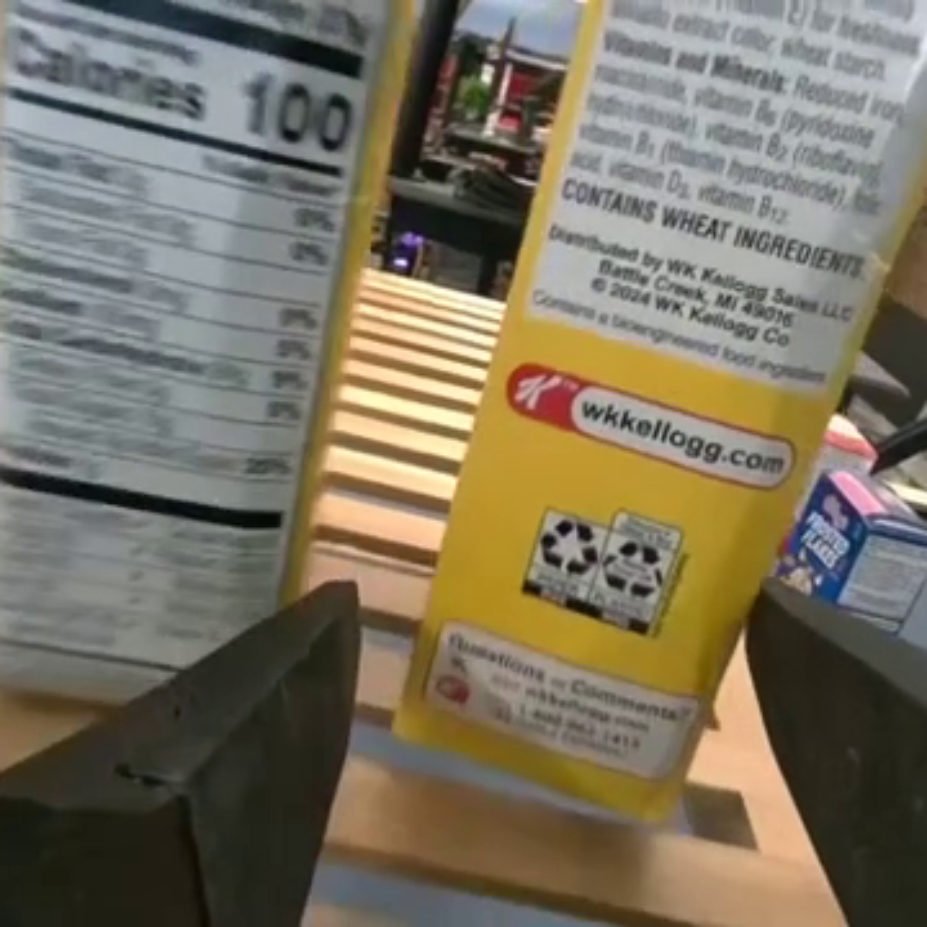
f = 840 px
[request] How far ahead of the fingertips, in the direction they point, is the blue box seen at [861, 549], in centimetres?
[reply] 28.5 cm ahead.
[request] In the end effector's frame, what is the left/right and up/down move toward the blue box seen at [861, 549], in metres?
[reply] Shift 0.181 m right and 0.125 m down.
